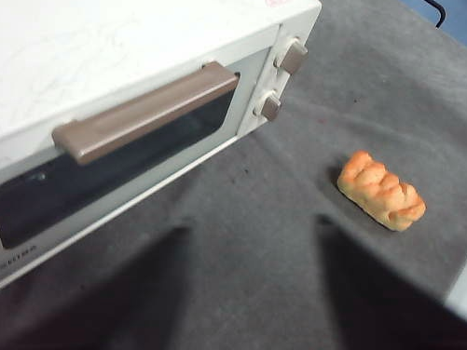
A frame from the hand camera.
[request] The gripper needs to line up with the whole loaf at (x=380, y=191); what side-to-side move does that take?
[reply] 15 cm right.
